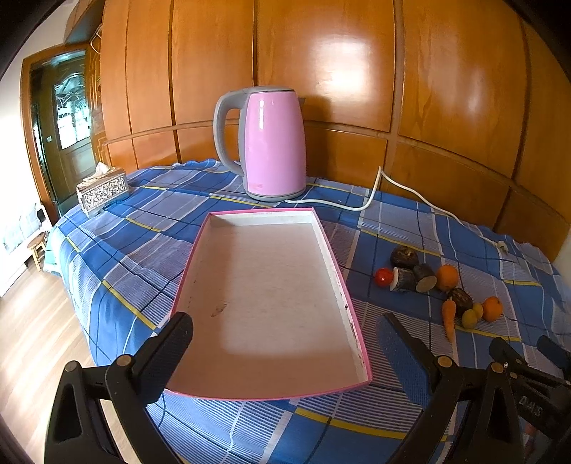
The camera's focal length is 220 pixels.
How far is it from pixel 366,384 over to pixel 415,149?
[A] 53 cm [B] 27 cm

A

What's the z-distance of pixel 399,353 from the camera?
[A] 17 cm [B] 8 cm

B

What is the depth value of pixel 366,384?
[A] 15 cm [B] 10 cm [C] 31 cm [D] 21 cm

A

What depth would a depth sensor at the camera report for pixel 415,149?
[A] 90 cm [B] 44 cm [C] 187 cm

B

